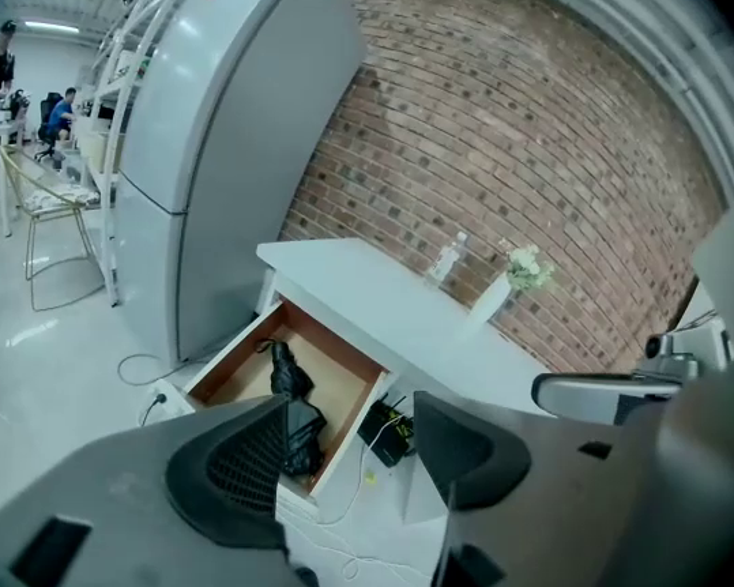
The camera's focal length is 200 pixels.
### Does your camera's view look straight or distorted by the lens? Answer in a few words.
Distorted, with a wide-angle fisheye curve.

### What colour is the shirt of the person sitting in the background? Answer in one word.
Blue

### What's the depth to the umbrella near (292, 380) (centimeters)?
I'd say 38.1 cm.

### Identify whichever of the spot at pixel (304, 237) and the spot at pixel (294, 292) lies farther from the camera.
the spot at pixel (304, 237)

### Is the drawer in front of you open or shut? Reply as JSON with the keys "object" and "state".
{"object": "drawer", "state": "open"}

